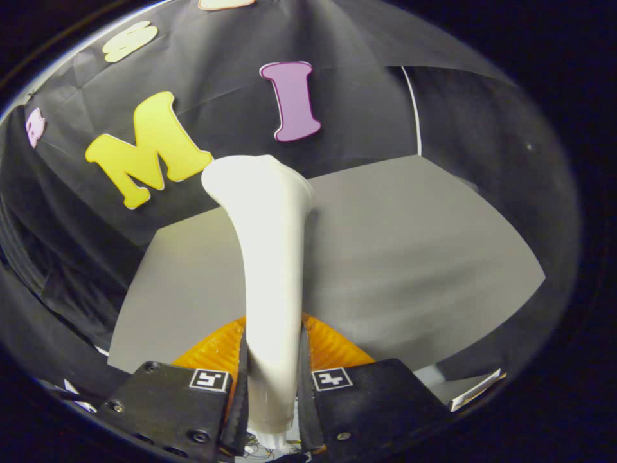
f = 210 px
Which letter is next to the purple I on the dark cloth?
A yellow letter M is next to the purple I.
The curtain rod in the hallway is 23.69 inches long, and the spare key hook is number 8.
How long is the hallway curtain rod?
23.69 inches
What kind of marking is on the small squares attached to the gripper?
Black-and-white blocky code patterns
is the spot at (270, 257) nearer to camera compared to point (112, 247)
yes
Point (359, 178) or the grey table at (404, 257): which one is farther away from the camera?
point (359, 178)
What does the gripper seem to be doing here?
It seems to be holding a long white object with a flared end over a grey surface.
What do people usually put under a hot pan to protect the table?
A trivet
